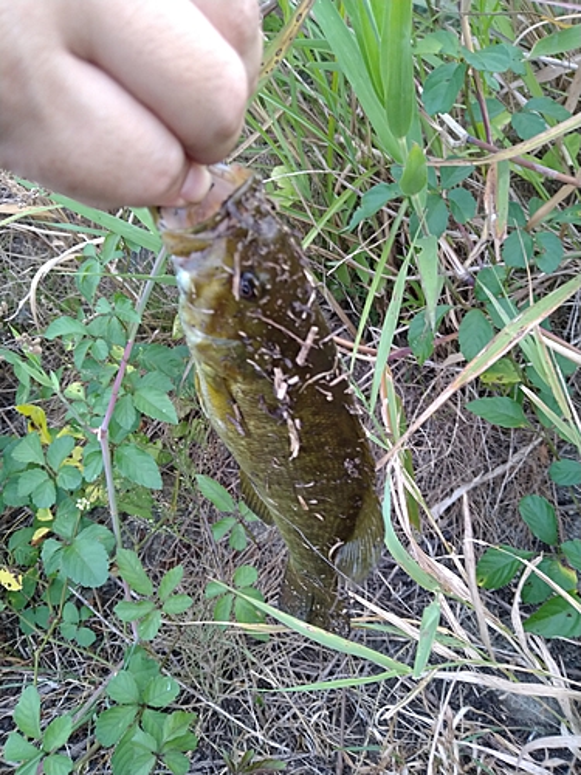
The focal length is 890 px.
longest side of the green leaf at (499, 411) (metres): 0.050
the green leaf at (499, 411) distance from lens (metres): 0.729
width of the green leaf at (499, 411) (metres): 0.024
